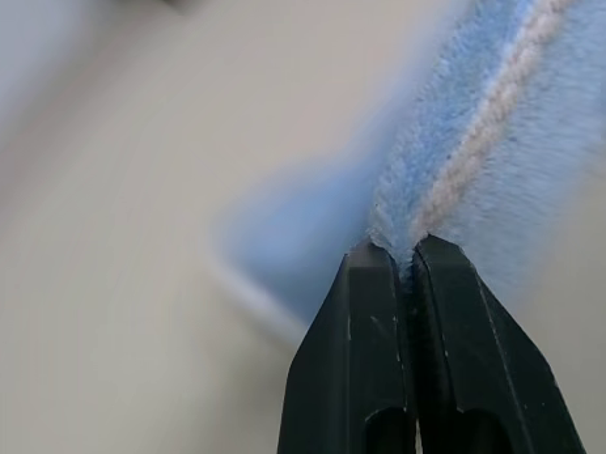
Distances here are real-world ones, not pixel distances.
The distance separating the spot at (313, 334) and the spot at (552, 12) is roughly 70 mm.
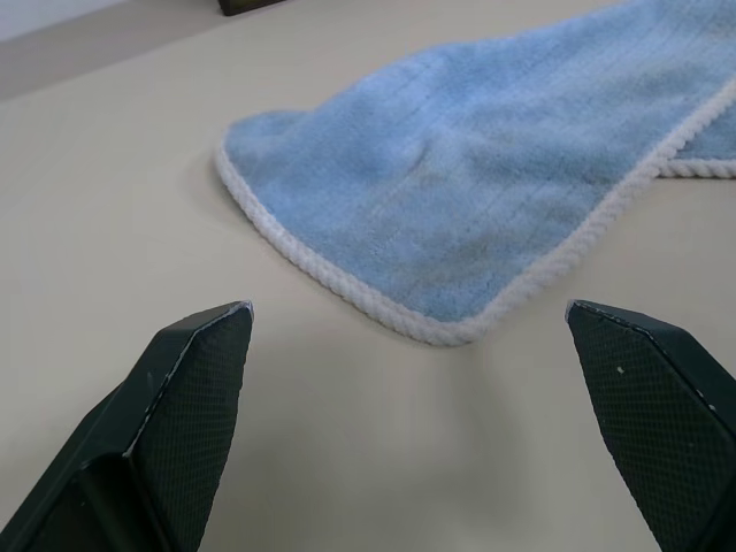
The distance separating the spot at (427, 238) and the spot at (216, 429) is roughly 123 mm.
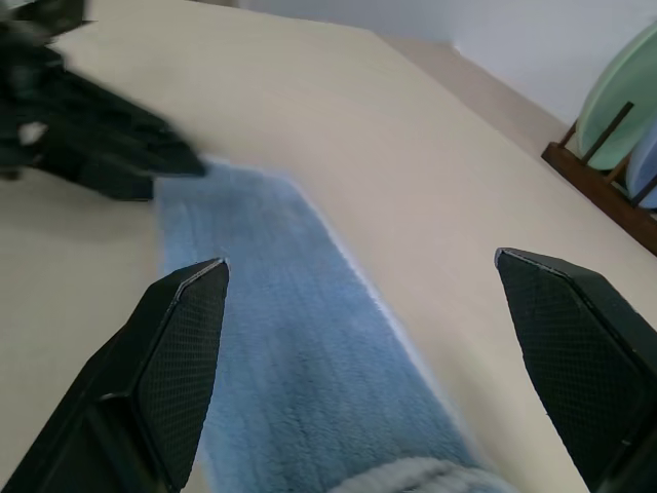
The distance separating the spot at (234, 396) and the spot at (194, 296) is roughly 94 mm.
